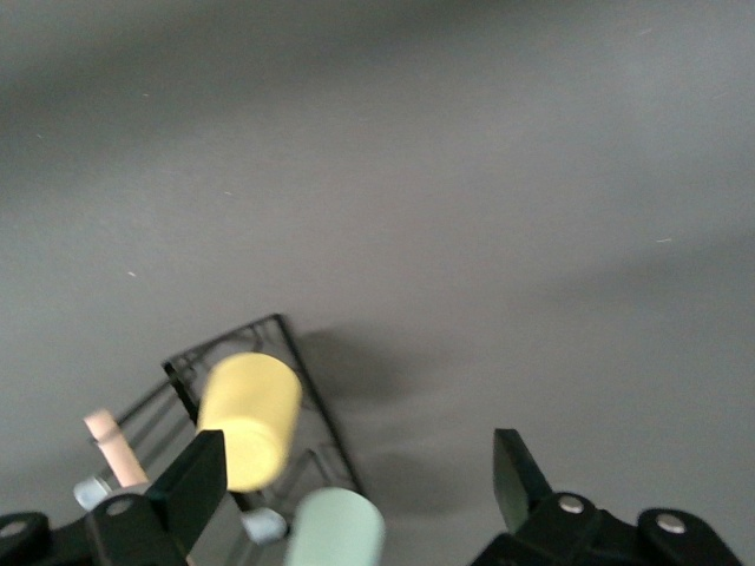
Input: need width of the yellow cup at (x=249, y=418)
Use mm. Just the number.
Output: 68
Input: How long is the yellow cup at (x=249, y=418), measured along its longest visible side in mm? Just the number.
Output: 103
Input: When you look at this photo, can you tell me which of the two, the rack or the grey-green cup at (x=339, y=532), is positioned farther away from the camera that took it?
Output: rack
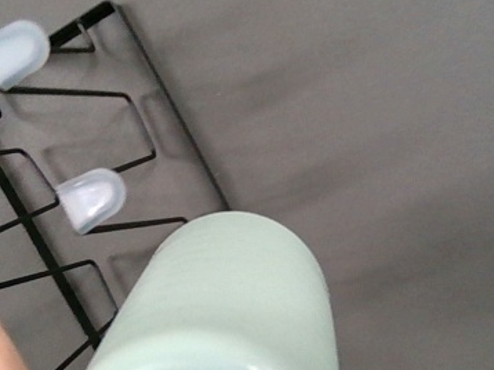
Input: need width of the pegs
Use mm. Just the number.
Output: 26
